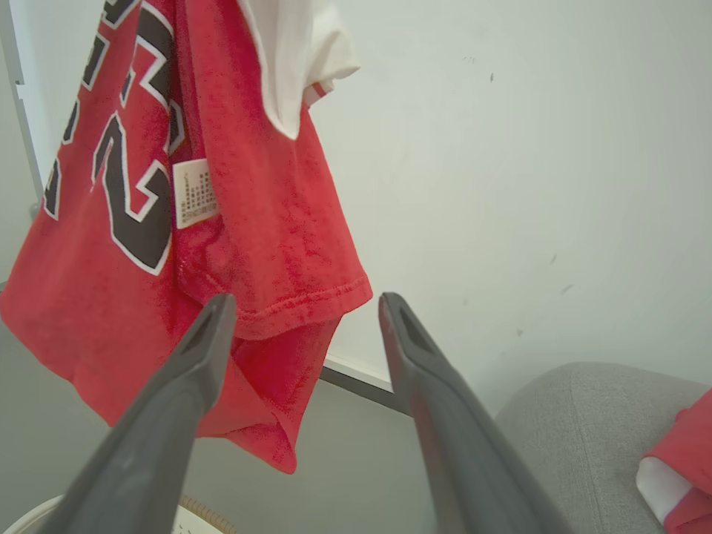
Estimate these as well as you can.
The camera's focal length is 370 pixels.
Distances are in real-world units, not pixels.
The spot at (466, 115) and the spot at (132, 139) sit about 18.5 in from each other.
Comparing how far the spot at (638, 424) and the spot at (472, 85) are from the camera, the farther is the spot at (472, 85).
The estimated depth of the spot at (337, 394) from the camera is 29.0 in.
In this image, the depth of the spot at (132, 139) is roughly 5.0 in.
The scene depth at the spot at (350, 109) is 21.8 in.
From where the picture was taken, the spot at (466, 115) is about 20.0 in away.
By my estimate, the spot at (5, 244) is 28.1 in from the camera.
